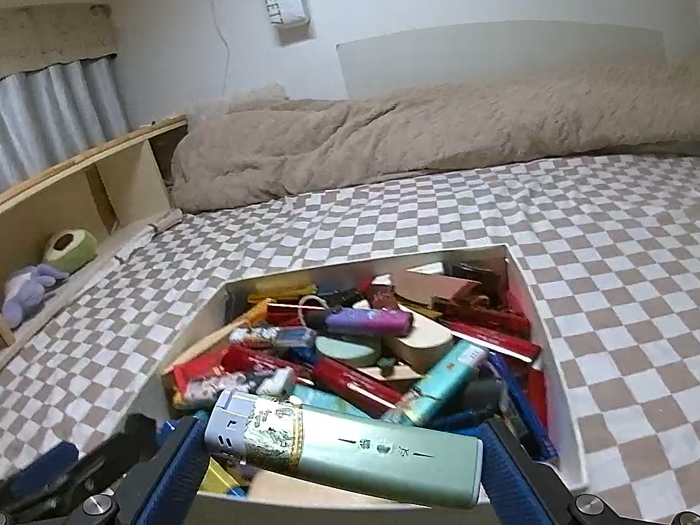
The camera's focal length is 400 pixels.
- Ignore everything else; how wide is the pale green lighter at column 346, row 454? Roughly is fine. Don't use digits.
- nineteen millimetres
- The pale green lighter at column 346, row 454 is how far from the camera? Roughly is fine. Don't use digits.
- one hundred millimetres
